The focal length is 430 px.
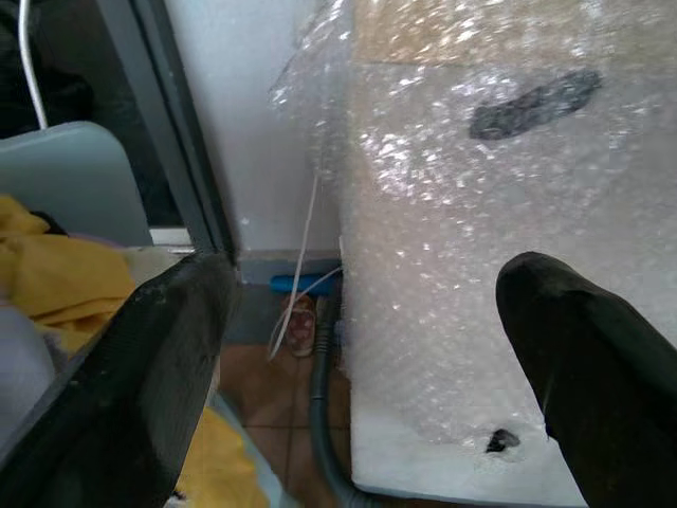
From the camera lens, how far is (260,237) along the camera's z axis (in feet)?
3.327

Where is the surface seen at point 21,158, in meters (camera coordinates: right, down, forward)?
(-0.299, -0.088, 0.402)

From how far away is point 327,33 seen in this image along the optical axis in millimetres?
209

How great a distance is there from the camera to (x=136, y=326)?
0.216 ft

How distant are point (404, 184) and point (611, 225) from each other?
11.3 cm

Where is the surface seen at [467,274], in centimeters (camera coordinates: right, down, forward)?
(7.5, 1.3, 25.9)

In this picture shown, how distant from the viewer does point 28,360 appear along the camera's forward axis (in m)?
0.184

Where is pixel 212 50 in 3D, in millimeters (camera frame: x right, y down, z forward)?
(-222, -345, 736)

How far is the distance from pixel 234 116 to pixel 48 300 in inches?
24.70

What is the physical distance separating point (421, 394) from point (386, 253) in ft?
0.401

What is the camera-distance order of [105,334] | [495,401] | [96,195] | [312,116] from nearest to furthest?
1. [105,334]
2. [312,116]
3. [495,401]
4. [96,195]

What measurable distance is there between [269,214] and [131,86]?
0.364 metres

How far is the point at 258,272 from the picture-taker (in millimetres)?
1053

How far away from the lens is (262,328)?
3.340 feet

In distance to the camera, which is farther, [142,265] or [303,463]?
[303,463]

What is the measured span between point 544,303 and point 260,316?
0.993 metres

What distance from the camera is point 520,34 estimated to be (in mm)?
184

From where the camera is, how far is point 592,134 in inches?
8.01

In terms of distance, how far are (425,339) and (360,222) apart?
9.3cm

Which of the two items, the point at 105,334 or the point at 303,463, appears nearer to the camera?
the point at 105,334

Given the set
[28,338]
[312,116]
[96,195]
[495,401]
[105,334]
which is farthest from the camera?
[96,195]

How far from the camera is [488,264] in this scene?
0.829 feet

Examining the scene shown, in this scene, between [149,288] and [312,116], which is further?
[312,116]
